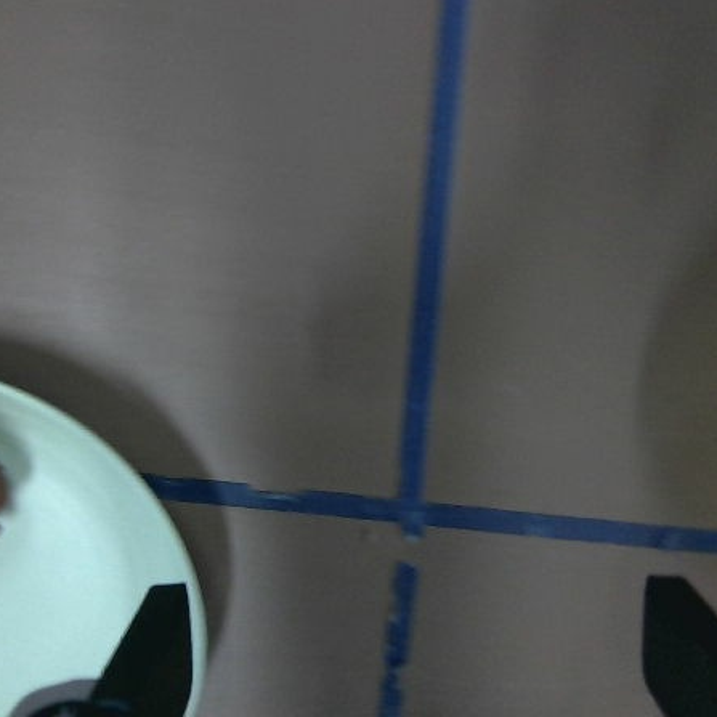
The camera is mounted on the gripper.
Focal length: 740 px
how should the end effector move to reach the pale green plate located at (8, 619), relative to itself Answer: 150 millimeters to the left, 70 millimeters down and 126 millimeters forward, gripper frame.
